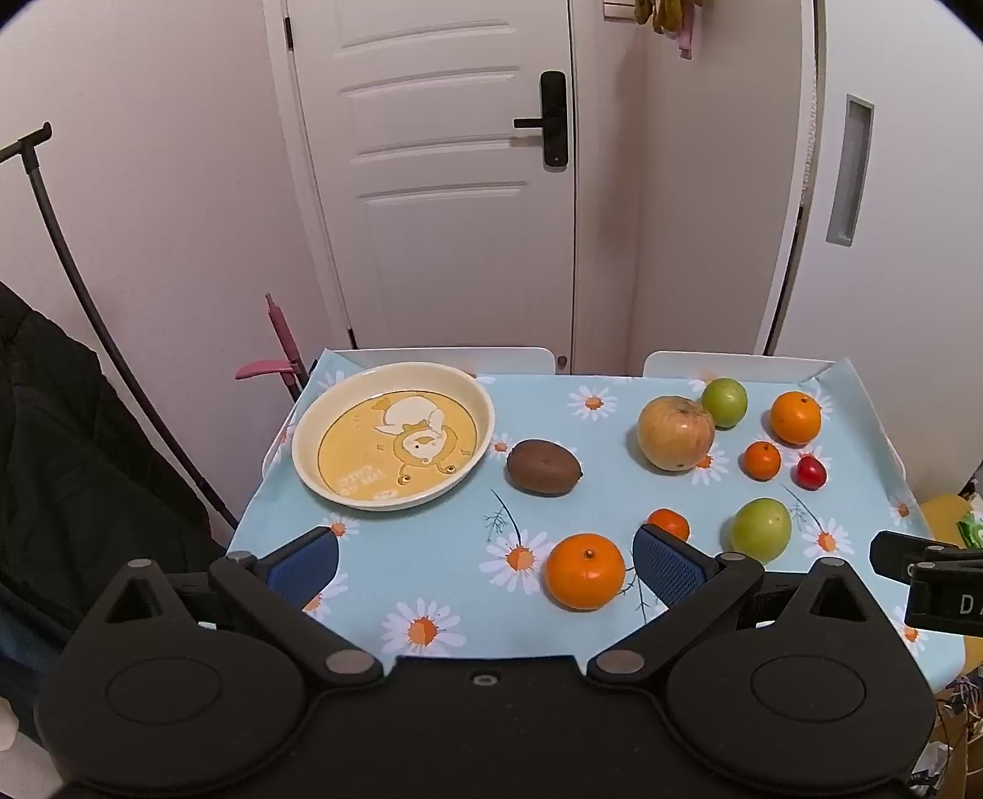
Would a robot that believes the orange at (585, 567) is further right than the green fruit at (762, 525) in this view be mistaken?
yes
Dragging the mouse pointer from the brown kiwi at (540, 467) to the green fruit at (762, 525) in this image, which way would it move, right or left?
right
